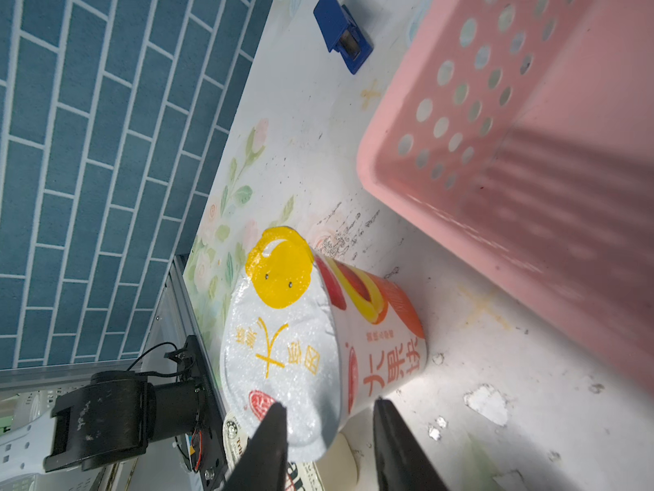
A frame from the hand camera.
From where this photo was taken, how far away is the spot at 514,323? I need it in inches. 5.6 in
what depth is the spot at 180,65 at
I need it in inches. 17.4 in
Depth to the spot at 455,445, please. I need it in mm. 152 mm
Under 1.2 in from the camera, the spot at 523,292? nope
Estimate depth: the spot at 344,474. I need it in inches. 7.2 in
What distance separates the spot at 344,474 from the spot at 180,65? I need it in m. 0.543 m
